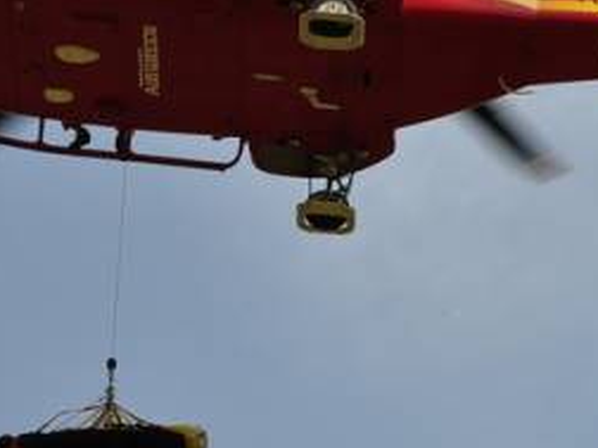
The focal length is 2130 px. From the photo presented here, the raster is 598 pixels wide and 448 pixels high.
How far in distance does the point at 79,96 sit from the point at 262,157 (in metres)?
2.29

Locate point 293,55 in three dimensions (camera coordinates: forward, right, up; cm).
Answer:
(2276, -6, 180)

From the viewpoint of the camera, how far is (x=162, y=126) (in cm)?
2419

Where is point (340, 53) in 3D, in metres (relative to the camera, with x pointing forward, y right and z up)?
(22.73, 0.44, 1.82)

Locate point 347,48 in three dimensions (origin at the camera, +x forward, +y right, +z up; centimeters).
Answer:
(2196, 50, 181)

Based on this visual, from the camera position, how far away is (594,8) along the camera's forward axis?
920 inches

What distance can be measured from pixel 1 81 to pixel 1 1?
1.13 m

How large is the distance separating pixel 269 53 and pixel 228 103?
3.44 ft

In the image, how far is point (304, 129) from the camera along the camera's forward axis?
2406 centimetres

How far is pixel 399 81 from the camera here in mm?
23205

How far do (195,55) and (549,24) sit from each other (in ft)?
12.7

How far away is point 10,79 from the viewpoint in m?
23.8

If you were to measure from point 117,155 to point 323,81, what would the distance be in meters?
2.70

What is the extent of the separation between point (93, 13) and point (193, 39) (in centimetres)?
109

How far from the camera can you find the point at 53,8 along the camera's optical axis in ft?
75.1

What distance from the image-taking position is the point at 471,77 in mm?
23358

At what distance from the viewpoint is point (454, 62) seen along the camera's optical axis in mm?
23120

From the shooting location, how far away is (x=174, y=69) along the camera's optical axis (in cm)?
2313
